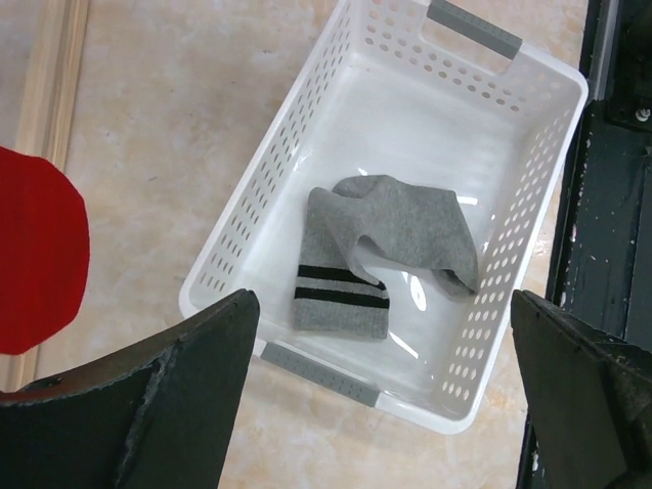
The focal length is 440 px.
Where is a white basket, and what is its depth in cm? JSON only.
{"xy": [395, 112], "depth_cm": 41.7}
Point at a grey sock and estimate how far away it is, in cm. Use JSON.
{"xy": [377, 209], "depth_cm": 38.5}
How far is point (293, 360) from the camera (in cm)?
28.4
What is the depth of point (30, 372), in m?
0.336
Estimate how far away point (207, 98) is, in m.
0.397
